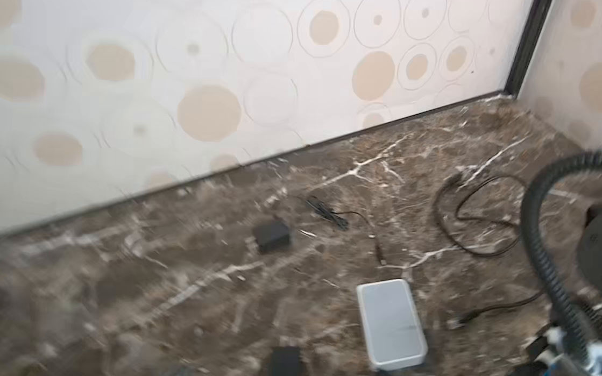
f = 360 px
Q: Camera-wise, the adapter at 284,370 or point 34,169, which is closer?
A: adapter at 284,370
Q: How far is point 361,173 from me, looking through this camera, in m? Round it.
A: 0.68
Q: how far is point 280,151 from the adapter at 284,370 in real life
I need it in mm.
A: 440
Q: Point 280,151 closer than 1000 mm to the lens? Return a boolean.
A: true
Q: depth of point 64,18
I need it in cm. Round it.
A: 53
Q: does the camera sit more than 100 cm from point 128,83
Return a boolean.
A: false
